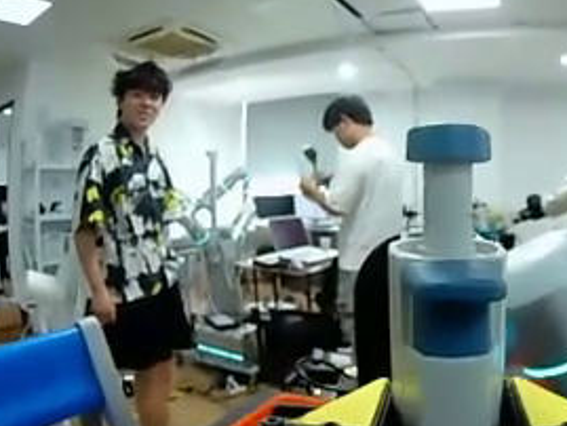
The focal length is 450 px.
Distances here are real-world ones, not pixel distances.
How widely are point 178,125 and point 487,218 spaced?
13.262ft

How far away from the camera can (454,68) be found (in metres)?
4.366

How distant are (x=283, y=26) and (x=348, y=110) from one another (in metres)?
2.057

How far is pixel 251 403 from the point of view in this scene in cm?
78.3

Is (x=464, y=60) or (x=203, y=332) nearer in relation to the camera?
(x=203, y=332)

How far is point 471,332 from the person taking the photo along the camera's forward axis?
0.082m

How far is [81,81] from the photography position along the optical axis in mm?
4579

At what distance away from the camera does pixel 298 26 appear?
3.791m

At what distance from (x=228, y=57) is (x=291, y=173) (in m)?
1.965

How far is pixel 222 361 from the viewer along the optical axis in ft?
9.085

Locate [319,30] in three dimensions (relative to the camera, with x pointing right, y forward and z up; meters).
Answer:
(0.242, 3.878, 1.653)

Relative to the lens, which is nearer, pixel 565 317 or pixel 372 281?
pixel 372 281

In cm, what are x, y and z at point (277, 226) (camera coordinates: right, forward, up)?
(-4.2, 287.0, -8.6)

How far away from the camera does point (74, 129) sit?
450.0 centimetres

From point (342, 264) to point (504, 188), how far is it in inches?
129.83

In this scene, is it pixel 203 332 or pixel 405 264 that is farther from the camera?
pixel 203 332

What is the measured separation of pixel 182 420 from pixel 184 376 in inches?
24.70

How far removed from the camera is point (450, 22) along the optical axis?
133.88 inches

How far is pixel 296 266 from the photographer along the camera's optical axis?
2453 millimetres

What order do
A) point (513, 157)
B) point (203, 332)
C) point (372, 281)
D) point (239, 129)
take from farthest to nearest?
point (239, 129) → point (513, 157) → point (203, 332) → point (372, 281)

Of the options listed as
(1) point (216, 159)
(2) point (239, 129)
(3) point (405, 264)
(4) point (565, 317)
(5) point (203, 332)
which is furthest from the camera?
(2) point (239, 129)

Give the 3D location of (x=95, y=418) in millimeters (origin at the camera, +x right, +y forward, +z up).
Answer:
(-208, 396, -196)

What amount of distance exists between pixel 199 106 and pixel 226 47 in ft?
5.826
